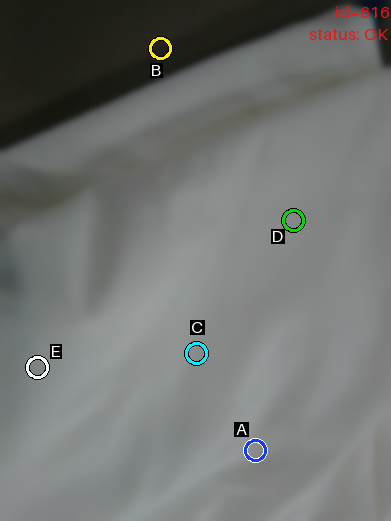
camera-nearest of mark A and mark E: mark E
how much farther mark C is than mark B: 0.04 m
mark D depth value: 0.19 m
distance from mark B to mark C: 0.12 m
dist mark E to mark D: 0.11 m
